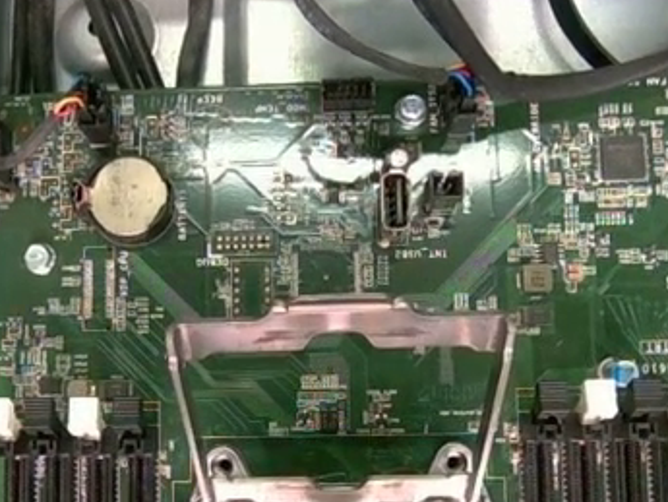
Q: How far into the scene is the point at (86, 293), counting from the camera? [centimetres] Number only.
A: 19.0
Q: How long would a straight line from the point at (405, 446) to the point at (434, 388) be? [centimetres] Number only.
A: 1.6
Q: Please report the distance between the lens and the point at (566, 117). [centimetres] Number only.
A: 20.0
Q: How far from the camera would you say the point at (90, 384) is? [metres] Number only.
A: 0.184
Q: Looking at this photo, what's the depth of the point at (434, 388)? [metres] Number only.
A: 0.185
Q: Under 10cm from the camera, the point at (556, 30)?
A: No.
